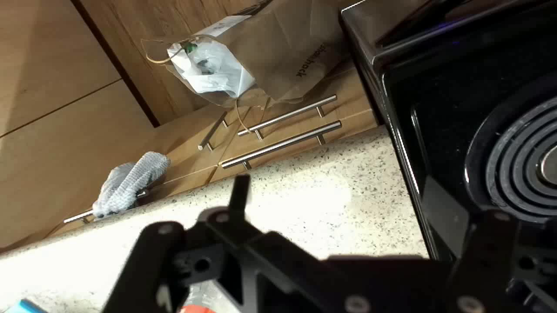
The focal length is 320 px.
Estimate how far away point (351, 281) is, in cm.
7.6
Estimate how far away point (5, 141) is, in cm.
74.8
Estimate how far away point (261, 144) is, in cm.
61.5
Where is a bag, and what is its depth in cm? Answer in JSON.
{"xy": [285, 41], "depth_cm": 70.3}
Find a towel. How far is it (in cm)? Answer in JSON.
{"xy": [132, 176], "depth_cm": 60.4}
